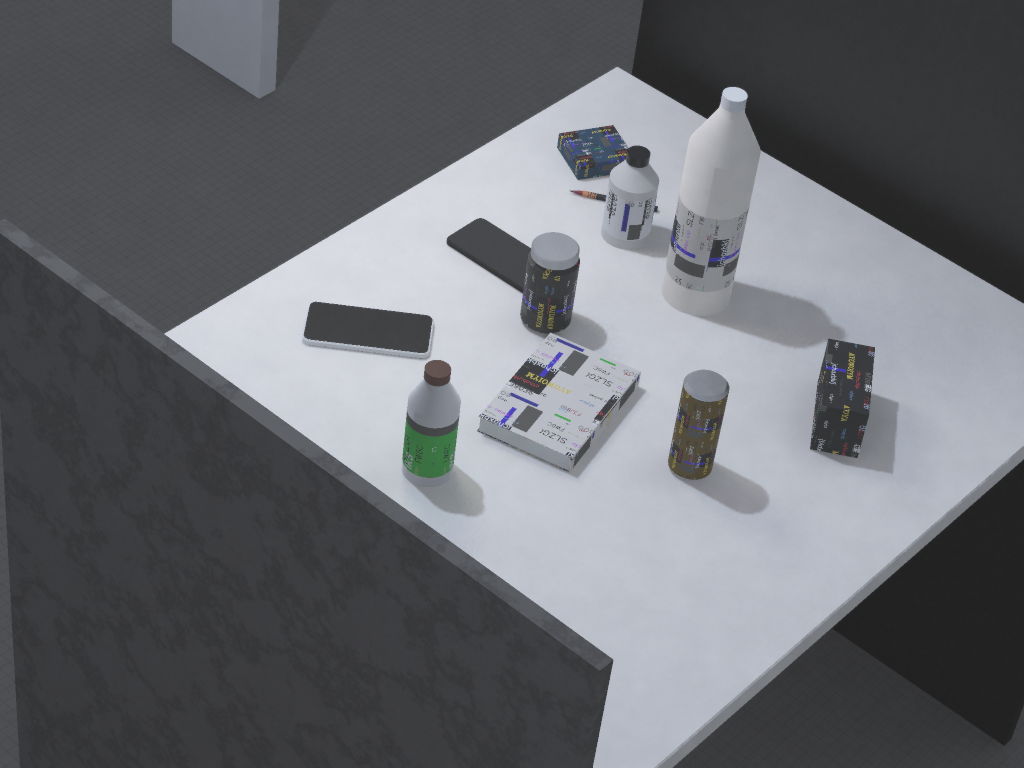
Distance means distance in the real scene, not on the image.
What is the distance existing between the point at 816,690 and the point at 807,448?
34.94 inches

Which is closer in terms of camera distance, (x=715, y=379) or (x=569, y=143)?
(x=715, y=379)

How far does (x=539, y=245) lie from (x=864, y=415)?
44.3cm

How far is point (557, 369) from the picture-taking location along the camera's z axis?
2.941 meters

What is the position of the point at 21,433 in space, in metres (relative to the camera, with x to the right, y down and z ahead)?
(-0.562, 0.057, 2.795)

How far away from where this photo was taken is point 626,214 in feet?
10.257

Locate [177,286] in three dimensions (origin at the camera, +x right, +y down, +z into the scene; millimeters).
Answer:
(-583, -170, 4253)

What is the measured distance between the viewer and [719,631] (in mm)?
2684

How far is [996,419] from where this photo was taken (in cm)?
299.1

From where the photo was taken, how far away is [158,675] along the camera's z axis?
2.843 m

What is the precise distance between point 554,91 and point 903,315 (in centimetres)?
179.7

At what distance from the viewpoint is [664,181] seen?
328.1 cm

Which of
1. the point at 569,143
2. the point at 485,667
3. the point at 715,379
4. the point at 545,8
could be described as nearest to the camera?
the point at 485,667

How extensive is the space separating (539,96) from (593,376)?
6.321ft

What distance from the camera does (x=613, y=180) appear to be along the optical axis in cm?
311.4

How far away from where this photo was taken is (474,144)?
4645mm

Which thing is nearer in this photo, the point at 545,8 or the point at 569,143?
the point at 569,143
